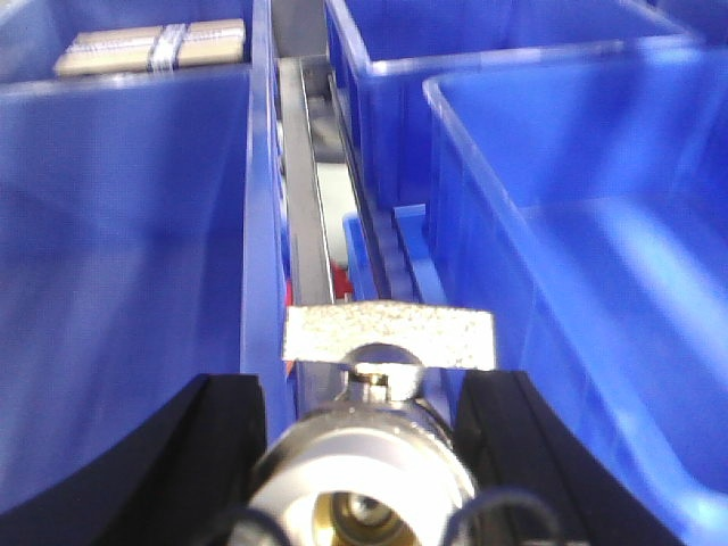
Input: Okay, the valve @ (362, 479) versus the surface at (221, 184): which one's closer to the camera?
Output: The valve @ (362, 479) is nearer.
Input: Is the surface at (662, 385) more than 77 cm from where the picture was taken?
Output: no
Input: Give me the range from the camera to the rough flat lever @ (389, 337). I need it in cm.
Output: About 12.3 cm from the camera.
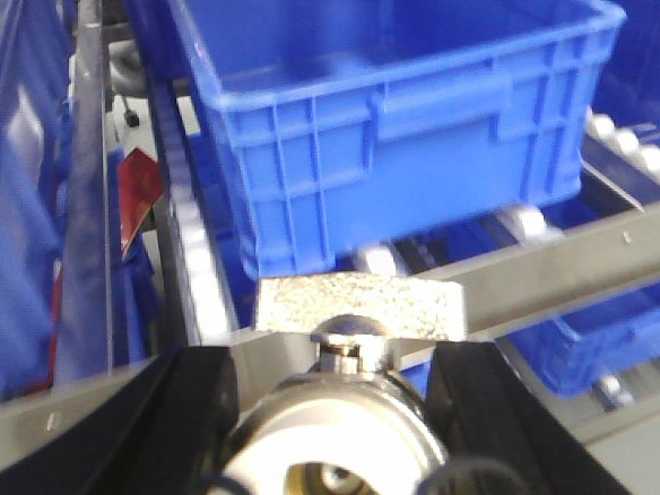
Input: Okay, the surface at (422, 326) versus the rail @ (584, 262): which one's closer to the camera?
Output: The surface at (422, 326) is nearer.
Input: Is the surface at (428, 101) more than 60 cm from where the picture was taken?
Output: no
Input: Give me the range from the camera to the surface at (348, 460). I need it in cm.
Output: About 9.3 cm from the camera.
